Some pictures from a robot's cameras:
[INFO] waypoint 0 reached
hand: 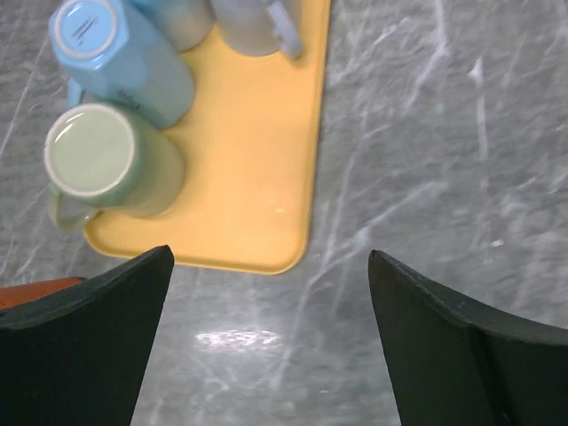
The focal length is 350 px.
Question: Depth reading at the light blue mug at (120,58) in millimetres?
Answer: 248 millimetres

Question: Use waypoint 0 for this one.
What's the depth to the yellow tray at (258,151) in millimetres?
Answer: 338 millimetres

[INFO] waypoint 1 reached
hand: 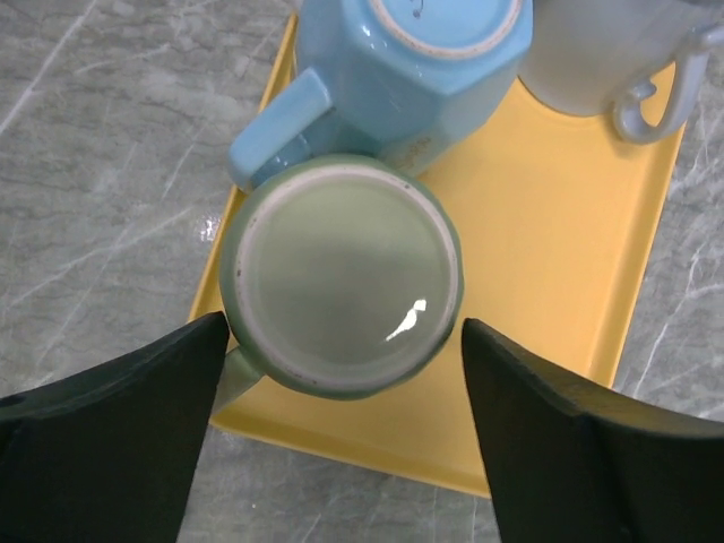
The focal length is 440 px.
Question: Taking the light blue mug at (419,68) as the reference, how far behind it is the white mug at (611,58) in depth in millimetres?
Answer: 80 millimetres

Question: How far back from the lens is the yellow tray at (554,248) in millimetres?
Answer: 246 millimetres

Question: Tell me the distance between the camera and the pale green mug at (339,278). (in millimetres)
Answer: 136 millimetres

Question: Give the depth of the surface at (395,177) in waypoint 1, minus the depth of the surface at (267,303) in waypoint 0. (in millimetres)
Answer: -190 millimetres

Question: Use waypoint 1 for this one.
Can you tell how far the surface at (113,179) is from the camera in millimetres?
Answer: 213 millimetres

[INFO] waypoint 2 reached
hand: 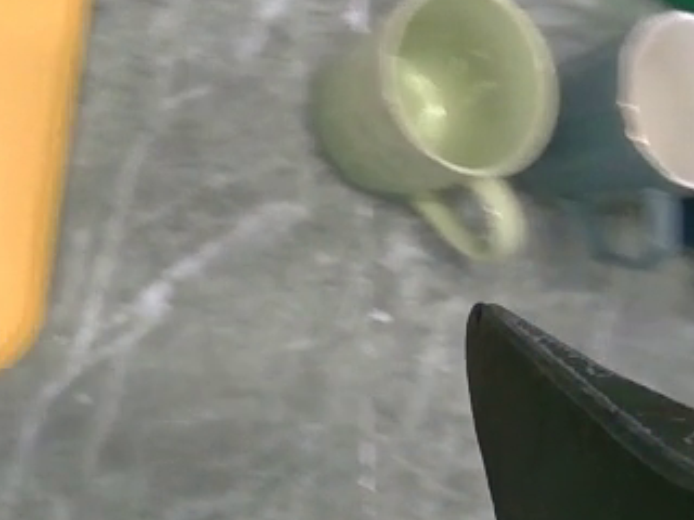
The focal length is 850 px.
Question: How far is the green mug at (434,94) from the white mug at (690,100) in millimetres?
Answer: 126 millimetres

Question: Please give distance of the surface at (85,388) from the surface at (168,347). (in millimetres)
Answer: 42 millimetres

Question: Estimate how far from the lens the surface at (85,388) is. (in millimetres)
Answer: 379 millimetres

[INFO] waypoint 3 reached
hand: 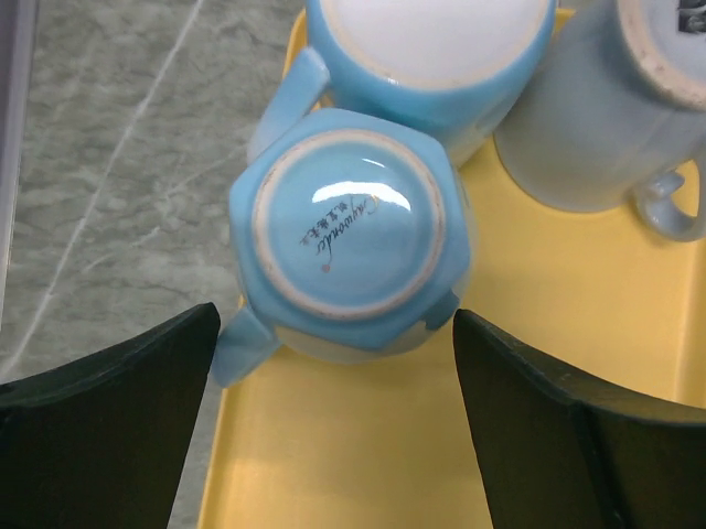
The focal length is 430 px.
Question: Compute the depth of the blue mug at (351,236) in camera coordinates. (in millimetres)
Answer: 107 millimetres

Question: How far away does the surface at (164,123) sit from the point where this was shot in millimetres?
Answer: 227 millimetres

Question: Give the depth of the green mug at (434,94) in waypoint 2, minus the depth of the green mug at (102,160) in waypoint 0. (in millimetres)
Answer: 207 millimetres

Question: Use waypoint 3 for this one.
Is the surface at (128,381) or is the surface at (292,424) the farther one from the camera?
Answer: the surface at (292,424)

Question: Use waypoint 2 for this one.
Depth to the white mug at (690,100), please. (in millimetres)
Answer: 428 millimetres

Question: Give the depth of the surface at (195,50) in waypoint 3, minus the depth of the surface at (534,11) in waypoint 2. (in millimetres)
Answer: -282 millimetres

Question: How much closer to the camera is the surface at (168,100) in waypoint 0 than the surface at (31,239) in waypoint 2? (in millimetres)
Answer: 52 millimetres

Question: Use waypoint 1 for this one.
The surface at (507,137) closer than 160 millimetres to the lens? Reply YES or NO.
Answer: NO

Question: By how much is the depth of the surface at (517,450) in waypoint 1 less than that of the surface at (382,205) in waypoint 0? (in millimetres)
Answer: 229 millimetres

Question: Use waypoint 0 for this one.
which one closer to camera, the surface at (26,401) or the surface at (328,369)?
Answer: the surface at (26,401)

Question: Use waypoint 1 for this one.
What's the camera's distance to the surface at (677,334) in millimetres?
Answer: 261 millimetres

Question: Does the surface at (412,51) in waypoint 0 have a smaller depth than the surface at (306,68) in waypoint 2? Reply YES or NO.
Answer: YES

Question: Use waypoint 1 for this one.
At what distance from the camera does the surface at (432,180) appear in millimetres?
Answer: 236 millimetres

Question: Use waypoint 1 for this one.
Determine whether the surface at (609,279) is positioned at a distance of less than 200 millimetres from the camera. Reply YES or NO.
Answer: NO

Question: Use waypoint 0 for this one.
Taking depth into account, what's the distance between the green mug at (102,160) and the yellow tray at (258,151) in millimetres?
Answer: 139 millimetres

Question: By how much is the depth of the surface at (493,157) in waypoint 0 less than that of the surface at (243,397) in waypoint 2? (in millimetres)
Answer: 94 millimetres

